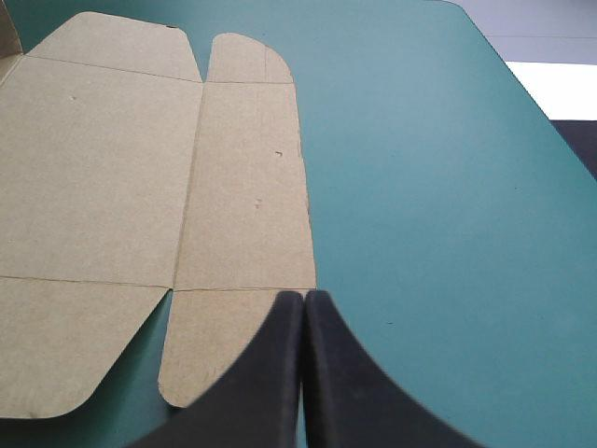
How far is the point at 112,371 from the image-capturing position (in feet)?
0.823

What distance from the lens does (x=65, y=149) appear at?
1.149 ft

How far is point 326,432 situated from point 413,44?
605 millimetres

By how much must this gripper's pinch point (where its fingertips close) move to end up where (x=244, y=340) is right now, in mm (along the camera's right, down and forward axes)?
(-31, 47, 141)

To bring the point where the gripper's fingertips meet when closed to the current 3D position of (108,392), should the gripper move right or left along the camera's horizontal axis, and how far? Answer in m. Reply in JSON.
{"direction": "left", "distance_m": 0.101}

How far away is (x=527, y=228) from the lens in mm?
371

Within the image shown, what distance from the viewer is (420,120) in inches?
18.67

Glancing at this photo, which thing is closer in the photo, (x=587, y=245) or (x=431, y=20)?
(x=587, y=245)

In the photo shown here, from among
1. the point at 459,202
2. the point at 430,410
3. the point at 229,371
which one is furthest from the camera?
the point at 459,202

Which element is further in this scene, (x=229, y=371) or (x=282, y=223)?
(x=282, y=223)

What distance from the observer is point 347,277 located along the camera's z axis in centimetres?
32.7

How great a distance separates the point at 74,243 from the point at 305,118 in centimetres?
25.7

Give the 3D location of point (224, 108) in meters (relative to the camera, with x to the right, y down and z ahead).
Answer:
(-0.073, -0.093, 0.457)

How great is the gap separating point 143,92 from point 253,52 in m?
0.171

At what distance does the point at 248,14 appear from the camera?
0.643 meters

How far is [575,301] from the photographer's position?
0.323 meters

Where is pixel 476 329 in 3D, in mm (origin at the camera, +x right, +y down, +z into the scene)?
(117, 83, 303)

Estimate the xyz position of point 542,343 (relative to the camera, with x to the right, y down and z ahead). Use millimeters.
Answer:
(157, 91, 299)

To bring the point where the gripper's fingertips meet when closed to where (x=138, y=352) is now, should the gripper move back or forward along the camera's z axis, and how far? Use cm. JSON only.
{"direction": "forward", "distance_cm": 14.1}

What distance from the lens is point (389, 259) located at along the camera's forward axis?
13.45 inches

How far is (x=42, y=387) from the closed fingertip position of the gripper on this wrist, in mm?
179

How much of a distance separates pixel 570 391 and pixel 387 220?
0.162 m

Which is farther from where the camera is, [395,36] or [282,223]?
[395,36]

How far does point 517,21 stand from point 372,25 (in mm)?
2375

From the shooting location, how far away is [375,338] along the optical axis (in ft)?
0.967

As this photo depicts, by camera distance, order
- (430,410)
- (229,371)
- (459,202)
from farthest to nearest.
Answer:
(459,202) → (430,410) → (229,371)
